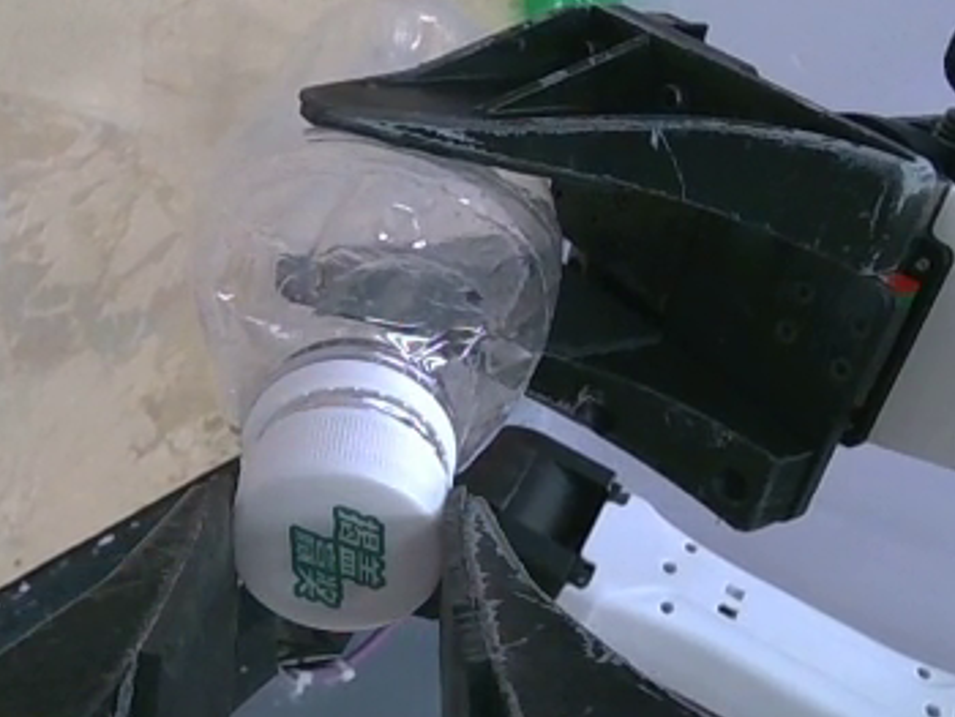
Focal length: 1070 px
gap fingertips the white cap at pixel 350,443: 15 millimeters
